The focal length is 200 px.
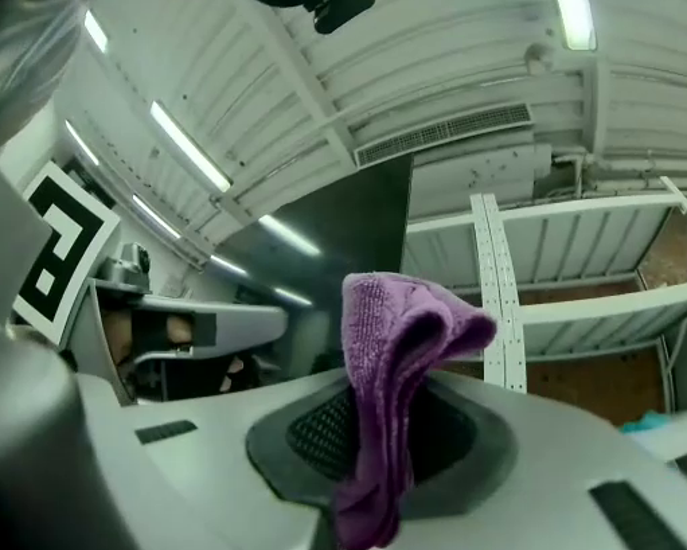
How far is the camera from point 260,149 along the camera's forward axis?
1924mm

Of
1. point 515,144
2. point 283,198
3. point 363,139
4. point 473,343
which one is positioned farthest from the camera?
point 283,198

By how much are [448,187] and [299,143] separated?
1.42m

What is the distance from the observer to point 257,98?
1.44m

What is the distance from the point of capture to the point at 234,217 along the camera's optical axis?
276.9 cm

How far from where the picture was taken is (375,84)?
3.666ft

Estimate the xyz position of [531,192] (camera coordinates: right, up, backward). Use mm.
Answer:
(1335, 604, -1017)

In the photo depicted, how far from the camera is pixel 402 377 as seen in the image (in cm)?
7.1

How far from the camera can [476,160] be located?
105.2cm

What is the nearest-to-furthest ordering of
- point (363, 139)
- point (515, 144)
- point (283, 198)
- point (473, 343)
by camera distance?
point (473, 343)
point (515, 144)
point (363, 139)
point (283, 198)

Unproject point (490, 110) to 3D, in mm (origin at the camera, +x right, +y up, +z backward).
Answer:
(948, 1137, -915)

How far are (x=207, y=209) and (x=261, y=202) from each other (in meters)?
1.34

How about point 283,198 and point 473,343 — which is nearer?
point 473,343

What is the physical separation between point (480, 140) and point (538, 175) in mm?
494

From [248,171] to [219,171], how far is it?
0.46 meters

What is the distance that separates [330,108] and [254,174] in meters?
1.32

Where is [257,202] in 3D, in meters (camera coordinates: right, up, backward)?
(-1.201, 0.980, -2.665)

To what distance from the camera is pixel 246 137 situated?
1827mm

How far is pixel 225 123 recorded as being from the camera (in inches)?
67.74

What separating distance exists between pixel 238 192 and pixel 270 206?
0.50 meters

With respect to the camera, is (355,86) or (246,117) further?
(246,117)

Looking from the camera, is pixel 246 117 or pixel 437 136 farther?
pixel 246 117

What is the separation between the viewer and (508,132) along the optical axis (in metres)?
0.84
